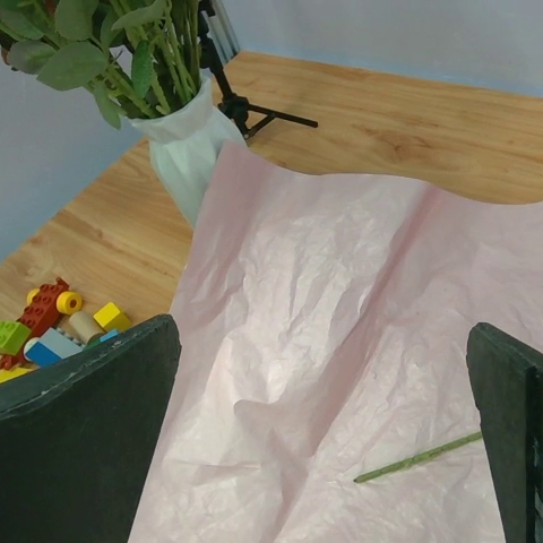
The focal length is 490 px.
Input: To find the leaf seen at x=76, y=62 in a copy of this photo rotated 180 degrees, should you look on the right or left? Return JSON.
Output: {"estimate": "right"}
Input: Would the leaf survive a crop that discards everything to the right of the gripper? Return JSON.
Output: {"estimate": "yes"}
